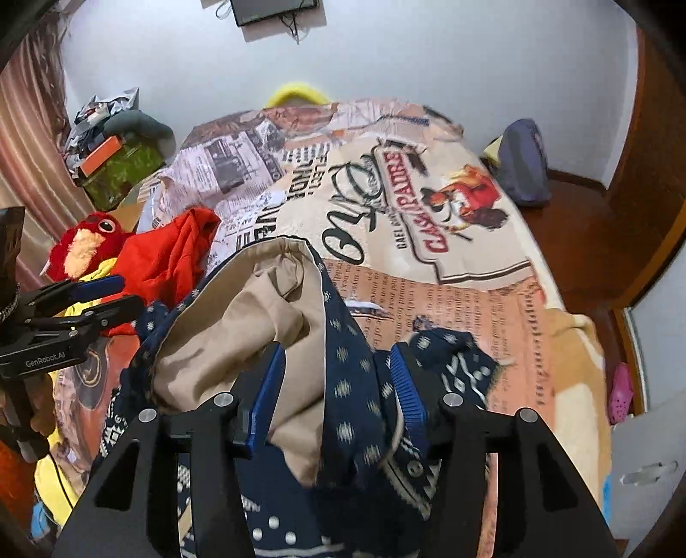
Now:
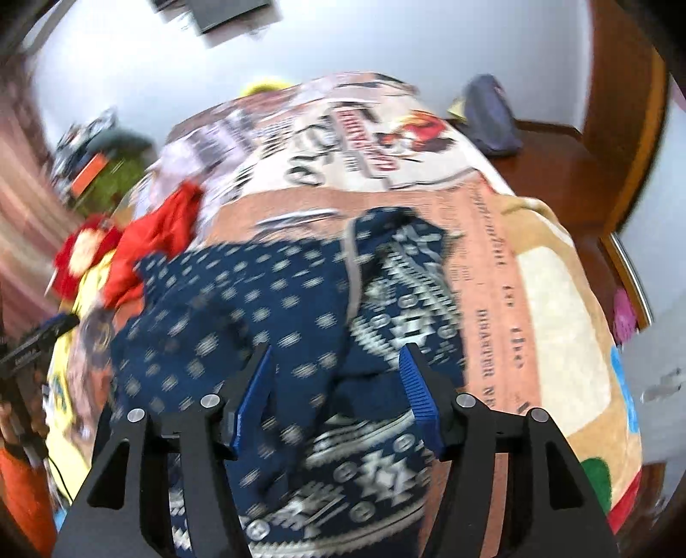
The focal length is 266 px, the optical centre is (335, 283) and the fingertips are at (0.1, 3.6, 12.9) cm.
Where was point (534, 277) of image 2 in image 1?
[566, 420]
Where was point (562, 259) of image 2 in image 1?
[593, 394]
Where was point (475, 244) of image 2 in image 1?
[521, 376]
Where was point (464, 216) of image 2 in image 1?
[514, 336]
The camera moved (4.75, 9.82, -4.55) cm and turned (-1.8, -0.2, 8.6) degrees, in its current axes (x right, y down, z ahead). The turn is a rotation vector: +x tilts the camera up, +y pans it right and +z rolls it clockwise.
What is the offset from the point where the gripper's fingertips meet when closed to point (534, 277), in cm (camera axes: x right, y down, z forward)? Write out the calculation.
Same point in image 1: (566, 420)
Lens distortion: too large to triangulate
Estimated depth ≈ 20.5 cm
Right of the camera ≈ 19.5 cm
Down from the camera ≈ -0.6 cm
Offset = (right, down, depth) - fingertips = (19.5, -0.6, 20.5) - (0.1, 3.6, 12.9) = (19.4, -4.2, 7.6) cm
Between the fingers? no
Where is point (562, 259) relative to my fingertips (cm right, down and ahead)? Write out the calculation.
Same point in image 1: (593, 394)
Lens distortion: too large to triangulate
Estimated depth ≈ 21.0 cm
Right of the camera ≈ 25.0 cm
Down from the camera ≈ -2.7 cm
Offset = (right, down, depth) - fingertips = (25.0, -2.7, 21.0) - (0.1, 3.6, 12.9) = (24.9, -6.3, 8.1) cm
Between the fingers? no
